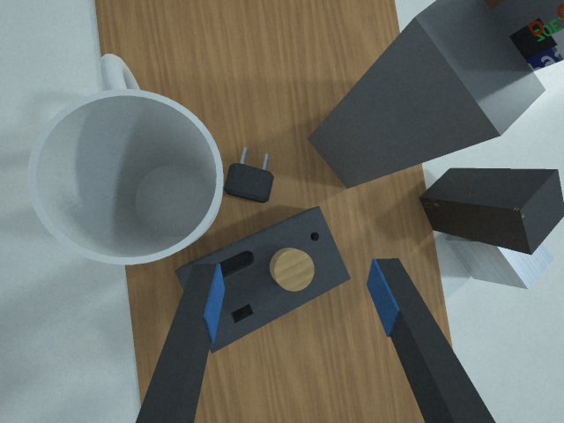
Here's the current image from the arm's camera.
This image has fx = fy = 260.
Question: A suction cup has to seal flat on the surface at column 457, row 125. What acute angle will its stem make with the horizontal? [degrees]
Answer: 0 deg

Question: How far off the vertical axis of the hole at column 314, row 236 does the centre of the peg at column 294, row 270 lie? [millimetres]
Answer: 31 millimeters

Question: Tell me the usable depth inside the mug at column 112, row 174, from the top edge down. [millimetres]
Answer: 98 millimeters

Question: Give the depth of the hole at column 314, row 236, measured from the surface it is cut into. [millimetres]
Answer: 14 millimeters

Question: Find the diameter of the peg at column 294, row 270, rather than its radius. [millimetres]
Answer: 28 millimeters

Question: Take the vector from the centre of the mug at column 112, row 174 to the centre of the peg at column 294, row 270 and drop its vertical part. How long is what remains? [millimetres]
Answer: 101 millimeters

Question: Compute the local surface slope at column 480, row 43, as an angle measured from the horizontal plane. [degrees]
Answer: 0 deg

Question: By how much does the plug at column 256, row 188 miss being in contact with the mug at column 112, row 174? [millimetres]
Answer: 6 millimeters

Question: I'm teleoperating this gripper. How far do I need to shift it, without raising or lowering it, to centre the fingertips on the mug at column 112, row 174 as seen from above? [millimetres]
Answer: 95 millimeters

